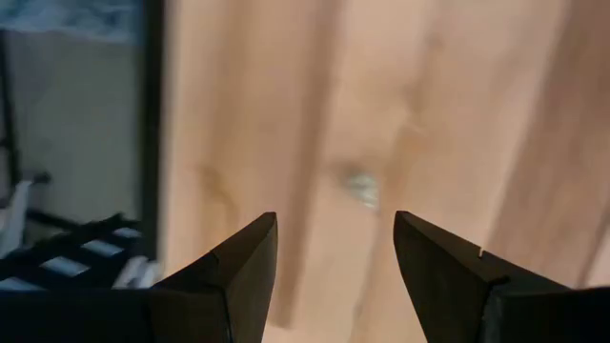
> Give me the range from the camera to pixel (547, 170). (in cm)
approximately 13.4 cm
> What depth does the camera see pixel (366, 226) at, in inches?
approximately 6.4 in
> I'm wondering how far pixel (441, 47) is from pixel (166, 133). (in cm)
approximately 15.5 cm
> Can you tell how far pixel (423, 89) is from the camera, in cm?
approximately 14.1 cm
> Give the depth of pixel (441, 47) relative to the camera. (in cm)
approximately 13.6 cm
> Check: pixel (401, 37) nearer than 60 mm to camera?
no
